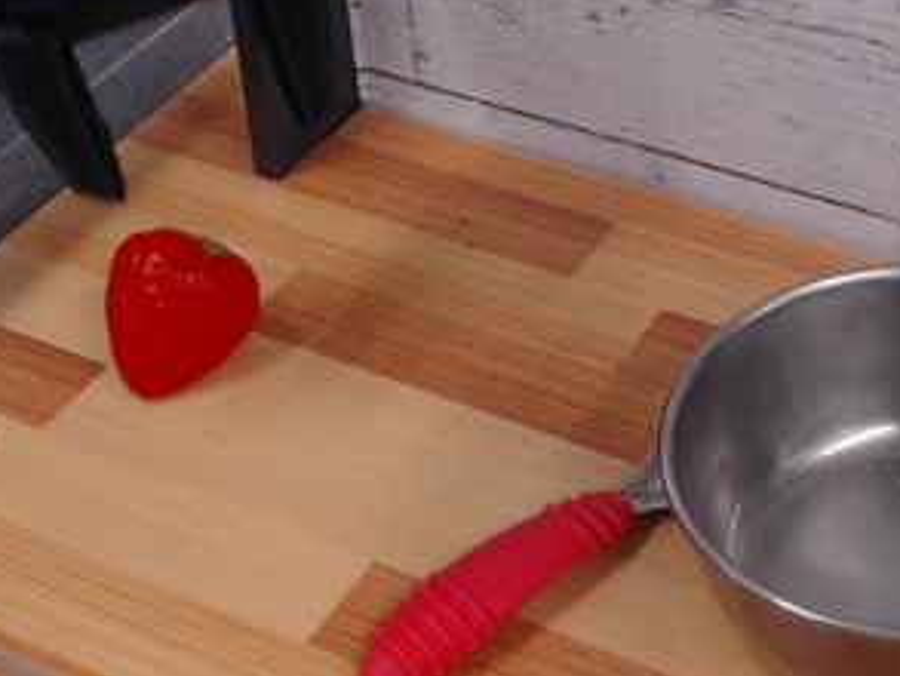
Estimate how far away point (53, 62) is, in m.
0.430
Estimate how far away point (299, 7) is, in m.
0.440
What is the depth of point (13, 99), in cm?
43.3
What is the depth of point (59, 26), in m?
0.435
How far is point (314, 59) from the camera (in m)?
0.451
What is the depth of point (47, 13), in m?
0.432
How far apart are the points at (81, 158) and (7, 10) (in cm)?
3.8
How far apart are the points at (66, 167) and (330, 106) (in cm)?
6.5
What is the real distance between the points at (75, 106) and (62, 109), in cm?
0.3
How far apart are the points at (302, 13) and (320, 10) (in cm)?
0.4
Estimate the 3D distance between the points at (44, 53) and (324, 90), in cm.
6.6
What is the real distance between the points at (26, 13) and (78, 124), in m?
0.027
